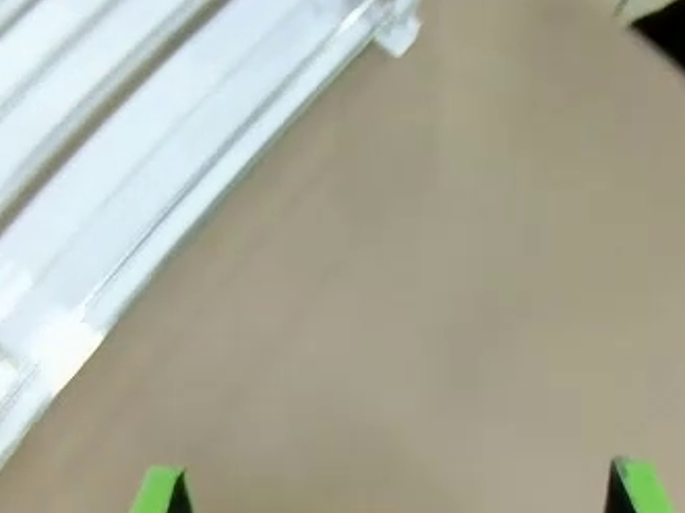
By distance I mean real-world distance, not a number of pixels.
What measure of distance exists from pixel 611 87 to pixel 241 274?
22.6 cm

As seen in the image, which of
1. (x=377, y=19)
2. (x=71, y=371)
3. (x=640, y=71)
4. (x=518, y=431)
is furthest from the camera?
(x=640, y=71)

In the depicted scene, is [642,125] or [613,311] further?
[642,125]

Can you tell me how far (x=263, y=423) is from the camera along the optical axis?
326 millimetres

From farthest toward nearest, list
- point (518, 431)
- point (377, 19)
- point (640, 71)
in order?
point (640, 71) > point (377, 19) > point (518, 431)

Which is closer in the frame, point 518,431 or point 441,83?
point 518,431

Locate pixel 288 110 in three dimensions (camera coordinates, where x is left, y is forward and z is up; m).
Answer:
(0.026, 0.354, 0.069)

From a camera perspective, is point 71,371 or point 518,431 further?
point 518,431

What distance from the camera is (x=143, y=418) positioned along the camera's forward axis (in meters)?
0.318

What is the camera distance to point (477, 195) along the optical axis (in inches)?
14.37

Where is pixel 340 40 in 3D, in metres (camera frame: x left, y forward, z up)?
(0.002, 0.368, 0.108)

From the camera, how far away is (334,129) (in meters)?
0.361

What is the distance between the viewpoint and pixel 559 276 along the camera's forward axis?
0.362 meters

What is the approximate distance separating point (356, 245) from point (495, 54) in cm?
13.1

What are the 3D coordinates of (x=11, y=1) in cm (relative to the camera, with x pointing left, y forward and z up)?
(17.2, 34.6, 12.9)

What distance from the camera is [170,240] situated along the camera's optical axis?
33.2 cm

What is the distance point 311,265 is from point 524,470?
0.138 m

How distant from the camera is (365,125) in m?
0.365

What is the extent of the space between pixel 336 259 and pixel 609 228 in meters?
0.144

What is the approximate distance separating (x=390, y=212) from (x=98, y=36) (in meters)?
0.169

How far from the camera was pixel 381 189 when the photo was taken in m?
0.358

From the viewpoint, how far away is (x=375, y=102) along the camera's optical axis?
1.208 feet

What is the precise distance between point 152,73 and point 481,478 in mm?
246
